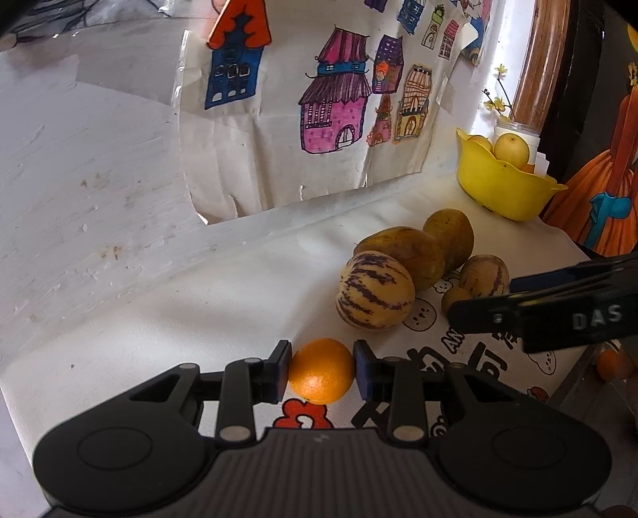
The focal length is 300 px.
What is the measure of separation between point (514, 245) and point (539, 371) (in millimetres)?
227

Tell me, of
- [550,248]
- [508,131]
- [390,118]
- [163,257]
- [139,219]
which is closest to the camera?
[139,219]

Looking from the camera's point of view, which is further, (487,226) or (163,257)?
(487,226)

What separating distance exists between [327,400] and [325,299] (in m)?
0.092

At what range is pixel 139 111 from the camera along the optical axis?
121 mm

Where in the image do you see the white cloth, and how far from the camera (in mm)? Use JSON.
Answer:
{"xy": [207, 319], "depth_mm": 178}

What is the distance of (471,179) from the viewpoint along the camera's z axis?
42.2cm

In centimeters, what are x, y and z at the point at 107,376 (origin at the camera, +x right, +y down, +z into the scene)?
(-12.2, 5.7, 12.9)

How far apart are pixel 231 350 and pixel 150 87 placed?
0.160 meters

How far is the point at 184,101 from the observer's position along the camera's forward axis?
0.443ft

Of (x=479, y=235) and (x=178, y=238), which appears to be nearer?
(x=178, y=238)

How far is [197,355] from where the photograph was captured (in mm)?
158

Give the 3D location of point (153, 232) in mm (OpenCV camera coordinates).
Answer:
(-112, -29, 172)

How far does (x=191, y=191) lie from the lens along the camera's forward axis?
0.159 meters

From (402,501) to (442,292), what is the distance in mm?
230

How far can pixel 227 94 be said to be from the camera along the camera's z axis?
15.2 centimetres

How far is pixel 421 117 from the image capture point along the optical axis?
0.326 m

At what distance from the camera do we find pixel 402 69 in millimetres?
246
